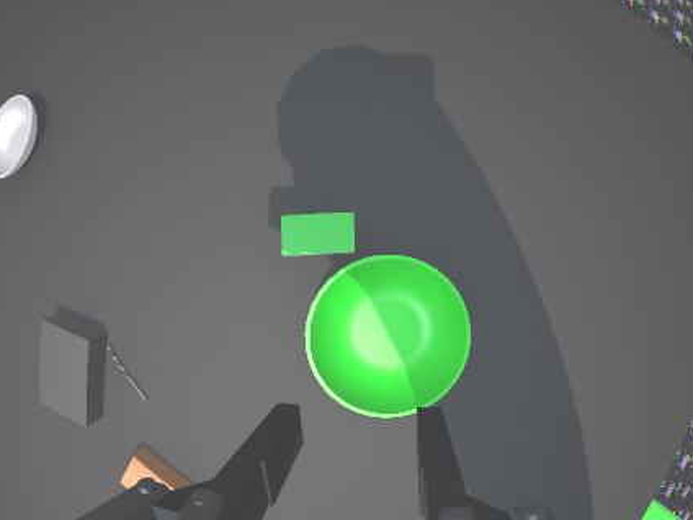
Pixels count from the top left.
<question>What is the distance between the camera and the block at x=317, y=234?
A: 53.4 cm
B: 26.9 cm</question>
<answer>B</answer>
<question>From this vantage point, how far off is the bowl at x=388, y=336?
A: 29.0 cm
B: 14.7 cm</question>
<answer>A</answer>
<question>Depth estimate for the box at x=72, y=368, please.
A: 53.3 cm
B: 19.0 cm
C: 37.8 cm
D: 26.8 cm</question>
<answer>D</answer>
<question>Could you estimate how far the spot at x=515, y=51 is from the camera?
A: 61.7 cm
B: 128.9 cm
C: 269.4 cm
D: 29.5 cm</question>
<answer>D</answer>
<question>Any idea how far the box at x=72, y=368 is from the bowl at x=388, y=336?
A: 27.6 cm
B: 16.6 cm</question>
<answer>A</answer>
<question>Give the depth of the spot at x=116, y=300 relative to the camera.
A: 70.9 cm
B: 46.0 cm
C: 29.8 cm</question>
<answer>C</answer>
